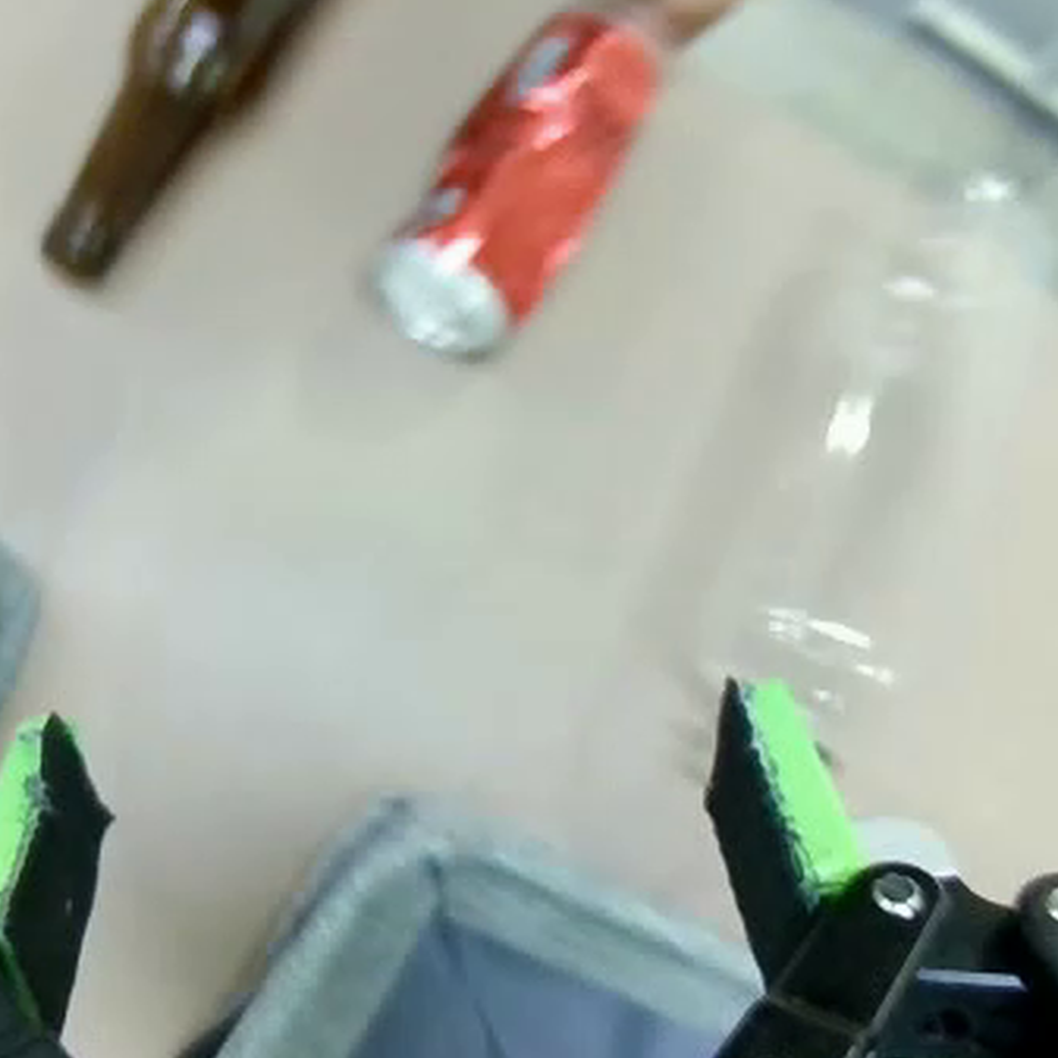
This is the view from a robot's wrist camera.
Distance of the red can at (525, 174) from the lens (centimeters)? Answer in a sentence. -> The red can at (525, 174) has a depth from the camera of 38.2cm.
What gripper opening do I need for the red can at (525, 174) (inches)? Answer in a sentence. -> The width of the red can at (525, 174) is 2.2in.
